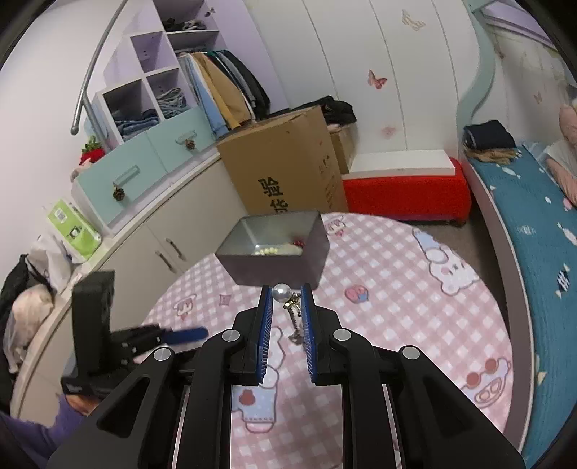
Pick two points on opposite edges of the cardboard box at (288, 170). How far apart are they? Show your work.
Actual span ≈ 54.1 cm
Edge pixels: (235, 187), (336, 156)
Apparent span = √((336 - 235)² + (187 - 156)²) = 106 px
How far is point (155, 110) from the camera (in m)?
0.80
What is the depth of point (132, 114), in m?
0.84
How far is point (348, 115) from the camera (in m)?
1.15
